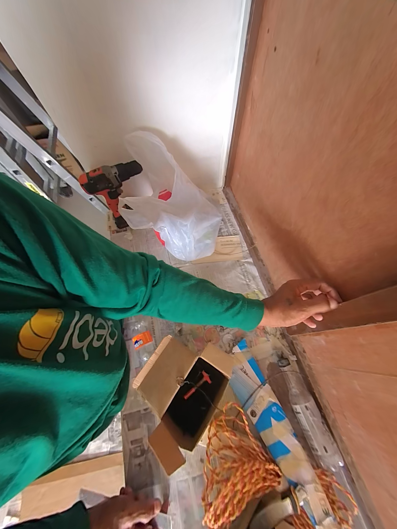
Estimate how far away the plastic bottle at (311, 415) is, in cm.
44.4
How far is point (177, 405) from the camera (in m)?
0.387
